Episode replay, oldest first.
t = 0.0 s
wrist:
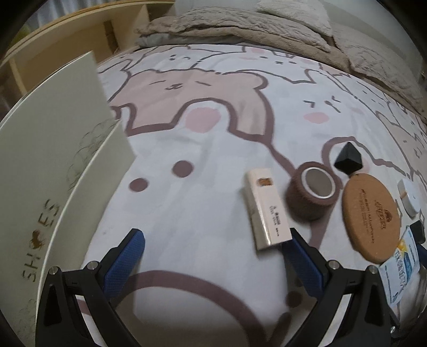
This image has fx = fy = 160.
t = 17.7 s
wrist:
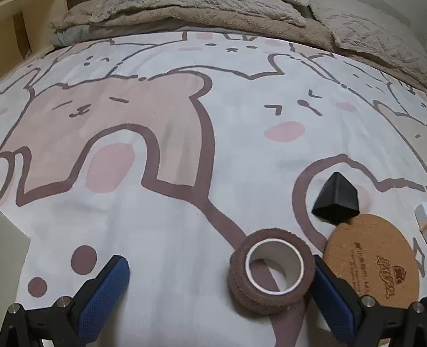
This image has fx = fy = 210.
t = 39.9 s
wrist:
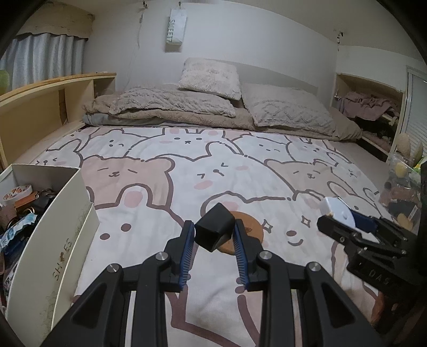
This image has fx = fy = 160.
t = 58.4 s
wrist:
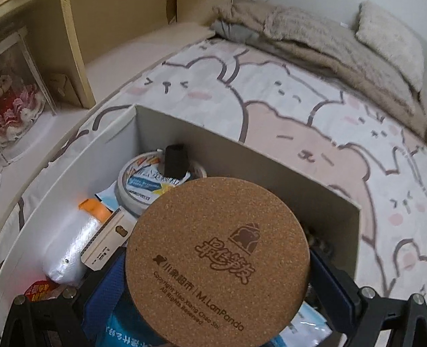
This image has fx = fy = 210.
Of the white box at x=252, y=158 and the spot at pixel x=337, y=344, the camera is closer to the spot at pixel x=337, y=344.
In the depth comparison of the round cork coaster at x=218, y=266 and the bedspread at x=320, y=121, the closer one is the round cork coaster.
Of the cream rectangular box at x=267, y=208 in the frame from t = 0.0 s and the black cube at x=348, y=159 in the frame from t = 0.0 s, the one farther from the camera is the black cube.
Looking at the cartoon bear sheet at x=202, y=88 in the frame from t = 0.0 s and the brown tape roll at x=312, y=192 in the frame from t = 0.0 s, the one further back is the cartoon bear sheet.
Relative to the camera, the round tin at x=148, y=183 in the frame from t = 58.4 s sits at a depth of 201 mm.
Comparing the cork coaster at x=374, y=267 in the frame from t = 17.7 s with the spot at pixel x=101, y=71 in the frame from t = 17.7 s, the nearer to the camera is the cork coaster at x=374, y=267 in the frame from t = 17.7 s.
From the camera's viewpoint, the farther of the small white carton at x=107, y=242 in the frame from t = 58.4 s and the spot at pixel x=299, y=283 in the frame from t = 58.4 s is the small white carton at x=107, y=242 in the frame from t = 58.4 s.
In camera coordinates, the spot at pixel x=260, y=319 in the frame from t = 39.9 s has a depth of 146 mm.
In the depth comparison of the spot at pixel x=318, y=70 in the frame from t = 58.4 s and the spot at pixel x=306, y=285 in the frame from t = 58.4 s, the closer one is the spot at pixel x=306, y=285 in the frame from t = 58.4 s.
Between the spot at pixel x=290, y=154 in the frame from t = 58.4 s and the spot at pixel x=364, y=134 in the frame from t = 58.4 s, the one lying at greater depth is the spot at pixel x=364, y=134 in the frame from t = 58.4 s.
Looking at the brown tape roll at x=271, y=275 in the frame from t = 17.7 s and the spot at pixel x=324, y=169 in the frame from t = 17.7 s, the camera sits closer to the brown tape roll at x=271, y=275 in the frame from t = 17.7 s.
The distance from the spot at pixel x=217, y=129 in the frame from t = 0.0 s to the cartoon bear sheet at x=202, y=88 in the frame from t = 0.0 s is 123 mm.
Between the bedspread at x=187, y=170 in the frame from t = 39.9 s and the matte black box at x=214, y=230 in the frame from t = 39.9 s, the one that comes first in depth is the matte black box.
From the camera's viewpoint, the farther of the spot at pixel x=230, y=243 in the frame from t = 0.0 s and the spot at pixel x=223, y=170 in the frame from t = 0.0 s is the spot at pixel x=223, y=170 in the frame from t = 0.0 s.
